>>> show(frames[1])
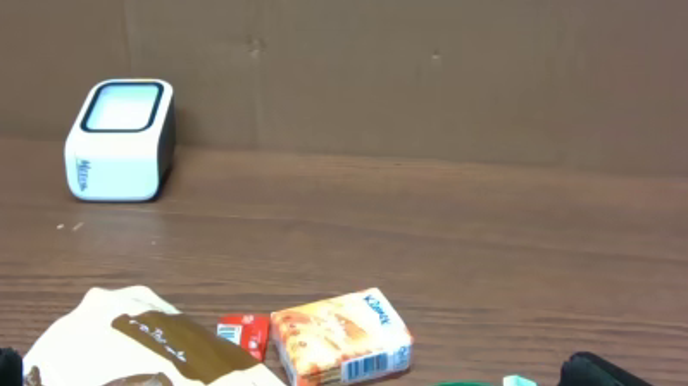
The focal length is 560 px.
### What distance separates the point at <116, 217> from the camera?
From the lens, the point at <116, 217> is about 49.8 cm away.

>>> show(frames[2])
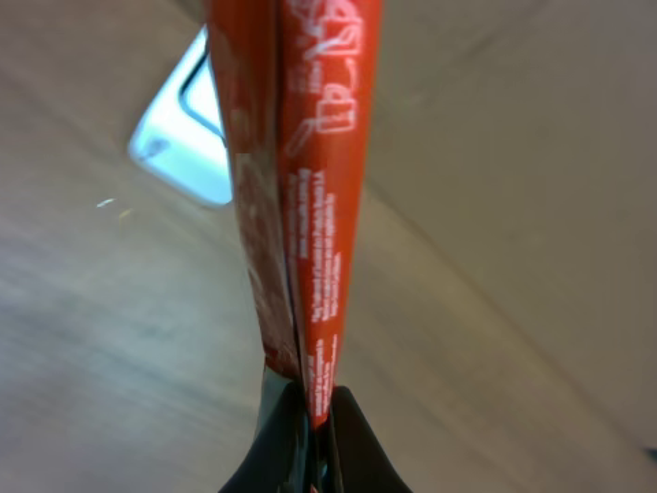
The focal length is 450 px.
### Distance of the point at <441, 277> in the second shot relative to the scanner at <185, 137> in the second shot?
Between the scanner at <185, 137> in the second shot and the point at <441, 277> in the second shot, the distance is 32.3 cm.

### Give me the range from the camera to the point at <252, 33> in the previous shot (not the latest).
The camera's distance to the point at <252, 33> in the previous shot (not the latest) comes out to 58.9 cm.

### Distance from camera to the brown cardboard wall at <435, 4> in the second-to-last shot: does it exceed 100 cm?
nope

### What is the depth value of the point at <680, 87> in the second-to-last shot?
Measured from the camera, the point at <680, 87> in the second-to-last shot is 56.3 cm away.

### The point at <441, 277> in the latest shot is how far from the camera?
Along the camera's viewing axis, the point at <441, 277> in the latest shot is 51.4 cm out.

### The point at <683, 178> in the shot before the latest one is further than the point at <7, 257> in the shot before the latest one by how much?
The difference in camera distance, the point at <683, 178> in the shot before the latest one minus the point at <7, 257> in the shot before the latest one, is 16.1 cm.

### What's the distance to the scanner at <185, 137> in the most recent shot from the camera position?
The distance from the camera to the scanner at <185, 137> in the most recent shot is 32.5 cm.

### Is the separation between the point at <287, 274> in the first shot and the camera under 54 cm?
yep

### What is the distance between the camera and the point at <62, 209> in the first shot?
Looking through the camera, the point at <62, 209> in the first shot is about 50.9 cm away.

